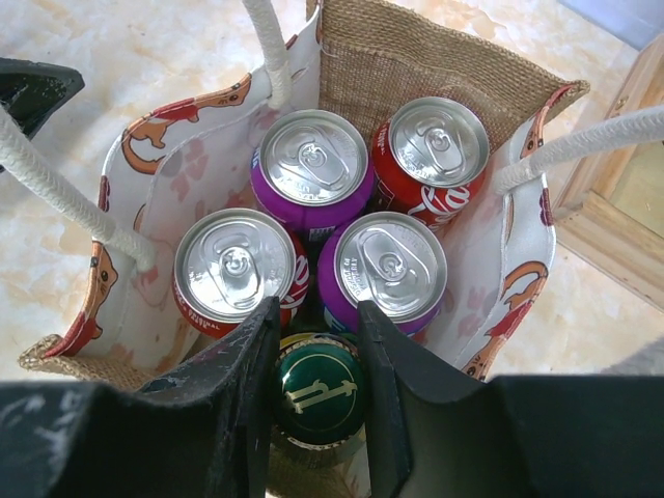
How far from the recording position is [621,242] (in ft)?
0.936

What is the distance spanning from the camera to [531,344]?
30.2cm

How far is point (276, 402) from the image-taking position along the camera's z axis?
0.107 meters

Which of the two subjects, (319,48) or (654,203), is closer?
(319,48)

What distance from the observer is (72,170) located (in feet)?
1.002

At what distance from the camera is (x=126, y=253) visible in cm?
15.7

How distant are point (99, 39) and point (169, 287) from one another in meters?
0.267

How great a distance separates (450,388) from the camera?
74 millimetres

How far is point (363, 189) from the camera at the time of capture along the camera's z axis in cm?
20.0

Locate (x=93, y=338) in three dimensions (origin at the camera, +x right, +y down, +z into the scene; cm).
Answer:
(-8.6, 3.1, 14.5)

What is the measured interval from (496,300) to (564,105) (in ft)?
0.312

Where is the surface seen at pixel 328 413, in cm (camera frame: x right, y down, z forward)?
(-0.1, 4.1, 10.4)

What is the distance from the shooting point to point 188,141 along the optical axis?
18.7 centimetres

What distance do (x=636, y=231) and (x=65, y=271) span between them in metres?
0.400

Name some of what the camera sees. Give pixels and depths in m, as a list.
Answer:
- green-capped bottle (319, 392): 0.105 m
- canvas bag (405, 62): 0.206 m

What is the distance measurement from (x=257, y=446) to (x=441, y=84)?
18.9 centimetres

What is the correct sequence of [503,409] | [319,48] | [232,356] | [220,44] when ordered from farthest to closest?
[220,44], [319,48], [232,356], [503,409]

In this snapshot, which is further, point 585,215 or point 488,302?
point 585,215
